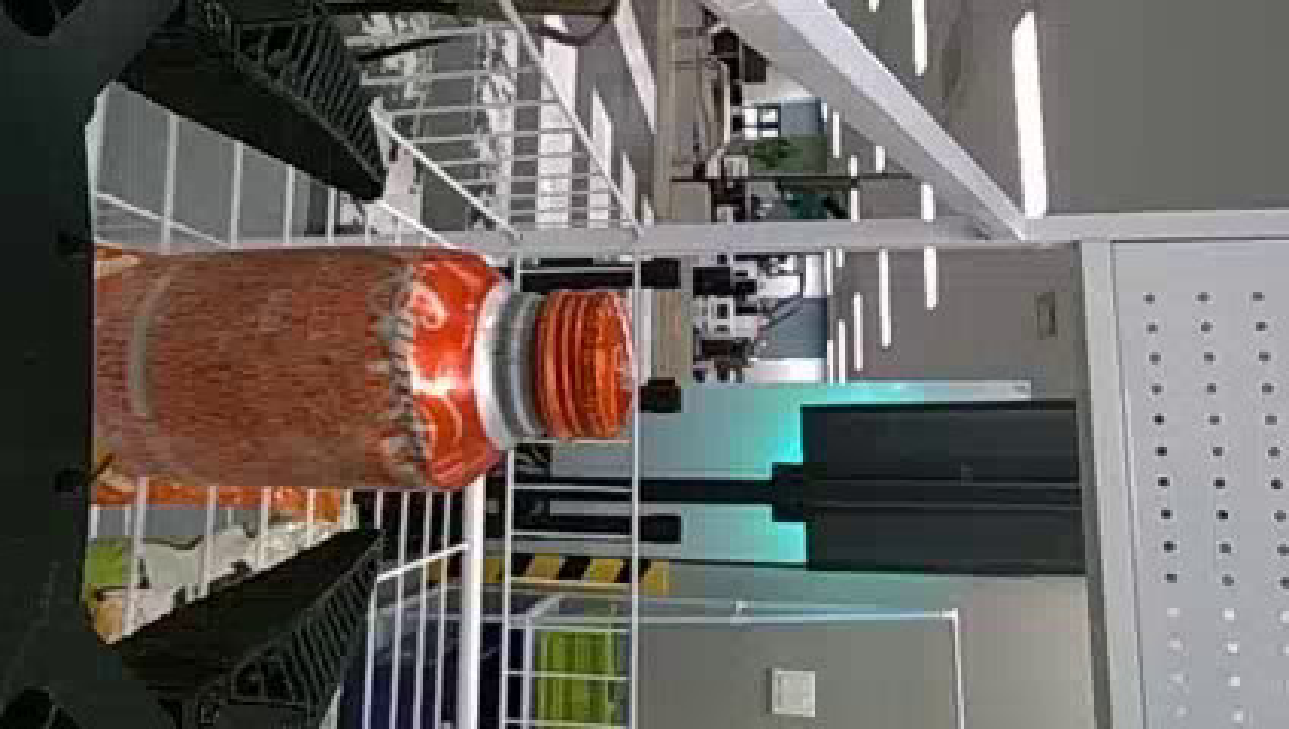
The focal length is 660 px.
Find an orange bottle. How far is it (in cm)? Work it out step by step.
Position in the image: (290, 375)
Edges: (366, 247), (366, 487)
Apparent size = 487 - 247 = 240 px
True size: about 6.0 cm
Distance from the camera = focal length * true size / apparent size = 660 * 6.0 / 240 = 16.5 cm
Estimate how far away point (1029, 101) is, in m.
3.827
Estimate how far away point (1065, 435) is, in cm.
122.1
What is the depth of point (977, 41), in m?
4.754
